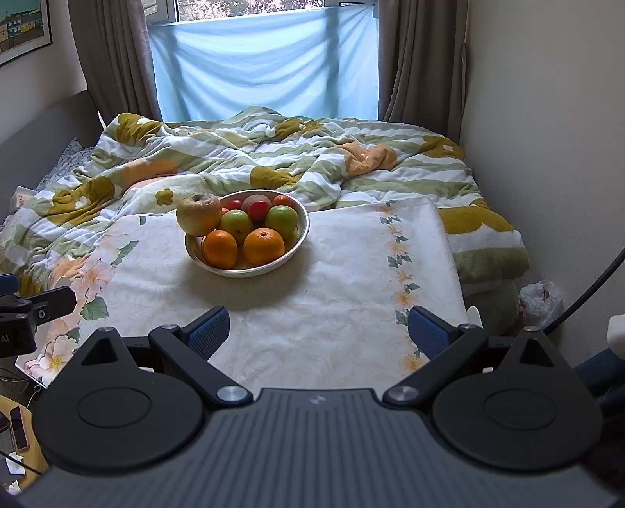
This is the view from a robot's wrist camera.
Q: I'd like to know the distance between the point at <400, 193> and the point at <147, 107>. Measure in cm.
A: 143.9 centimeters.
Q: What's the camera's distance to the point at <315, 9> (cm)?
A: 114.3 centimeters.
Q: Camera distance of the point at <220, 431> (cm)?
A: 4.4 centimeters.
Q: what is the distance from camera to the point at <147, 107> minus the distance to the point at <383, 43>
Measure in cm.
A: 19.2 centimeters.
Q: Distance of the point at <136, 27> from the lens (cm)?
A: 96.8 centimeters.
Q: Tell me which of the point at <400, 193> and the point at <359, 25> sits nearer to the lens.
A: The point at <400, 193>.
